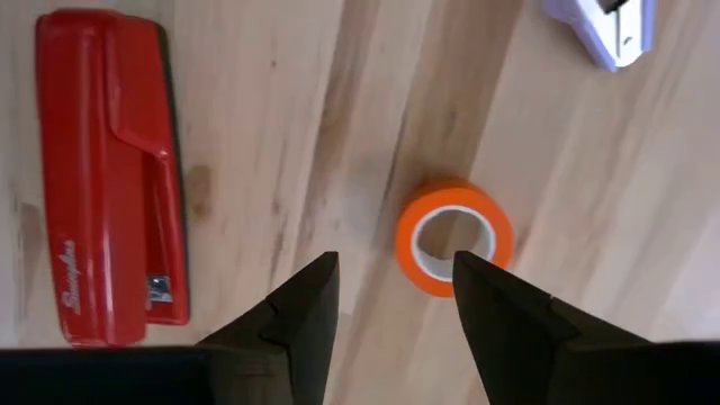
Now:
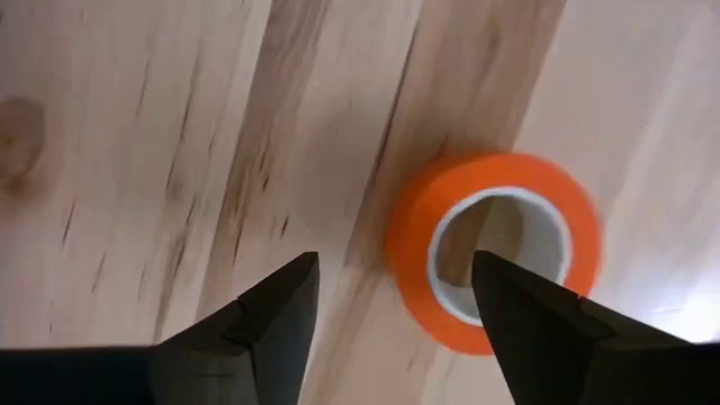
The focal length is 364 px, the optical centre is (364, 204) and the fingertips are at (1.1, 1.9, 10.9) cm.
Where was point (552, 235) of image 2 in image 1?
[485, 234]
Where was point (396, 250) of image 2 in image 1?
[397, 240]
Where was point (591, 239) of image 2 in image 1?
[508, 239]
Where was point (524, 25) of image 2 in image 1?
[471, 104]
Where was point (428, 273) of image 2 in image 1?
[413, 253]
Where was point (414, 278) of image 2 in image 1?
[406, 256]
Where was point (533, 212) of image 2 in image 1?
[474, 219]
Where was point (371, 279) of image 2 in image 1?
[387, 254]
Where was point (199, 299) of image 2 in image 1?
[292, 264]
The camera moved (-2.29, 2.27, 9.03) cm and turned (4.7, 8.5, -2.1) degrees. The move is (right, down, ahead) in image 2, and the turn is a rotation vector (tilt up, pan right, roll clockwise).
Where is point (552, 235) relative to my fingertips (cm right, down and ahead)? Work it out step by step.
In image 1: (485, 234)
Lens distortion: small
Corrected for the turn = (485, 234) rotated by (-4.7, -8.5, 2.1) degrees = (427, 266)
Parallax in x = 427 - 552 = -125 px
Pixels from centre = 427 - 364 = 63 px
Depth = (focal length * move right - pixels from centre * move ahead) / parallax = (364 * (-2.29) - 63 * 9.03) / (-125) = (-833.56 - 568.89) / (-125) = -1402.45 / (-125) = 11.2 cm
Right of the camera = (x - centre x) * depth / focal length = (552 - 364) * 11.2 / 364 = 5.8 cm
Down from the camera = (y - centre y) * depth / focal length = (235 - 204) * 11.2 / 364 = 1.0 cm
Offset = (right, down, depth) - fingertips = (5.8, 1.0, 11.2) - (1.1, 1.9, 10.9) = (4.7, -0.9, 0.3) cm
Is that point where the fingertips would close? maybe
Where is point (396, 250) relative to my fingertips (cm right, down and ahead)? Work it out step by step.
In image 1: (397, 240)
Lens distortion: small
Corrected for the turn = (397, 240) rotated by (-4.7, -8.5, 2.1) degrees = (341, 271)
Parallax in x = 341 - 396 = -55 px
Pixels from centre = 341 - 364 = -23 px
Depth = (focal length * move right - pixels from centre * move ahead) / parallax = (364 * (-2.29) - (-23) * 9.03) / (-55) = (-833.56 - (-207.69)) / (-55) = -625.87 / (-55) = 11.4 cm
Right of the camera = (x - centre x) * depth / focal length = (396 - 364) * 11.4 / 364 = 1.0 cm
Down from the camera = (y - centre y) * depth / focal length = (250 - 204) * 11.4 / 364 = 1.4 cm
Offset = (right, down, depth) - fingertips = (1.0, 1.4, 11.4) - (1.1, 1.9, 10.9) = (-0.1, -0.5, 0.5) cm
Is that point where the fingertips would close? maybe
